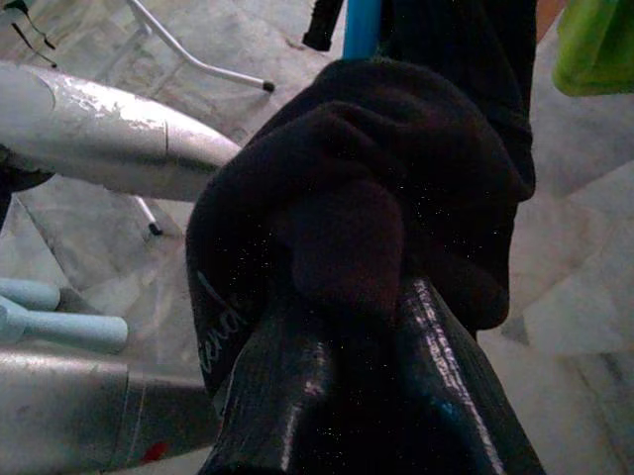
far object the surface at column 604, row 413 vs the surface at column 340, row 228 ... surface at column 604, row 413
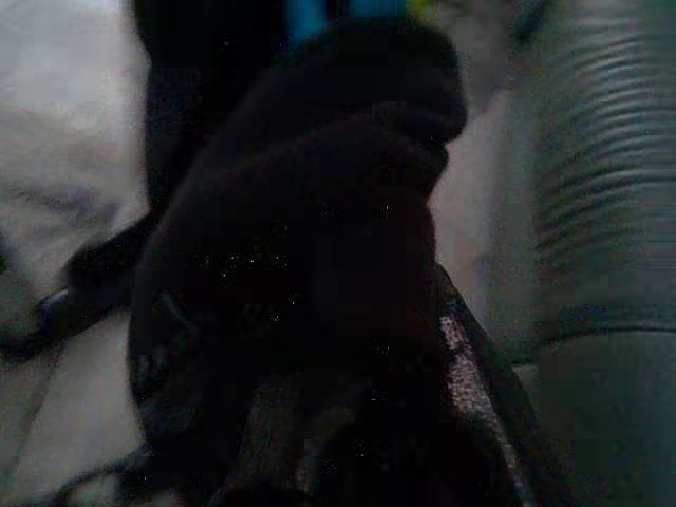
far object the surface at column 12, row 418 vs the surface at column 627, row 236 ... surface at column 12, row 418
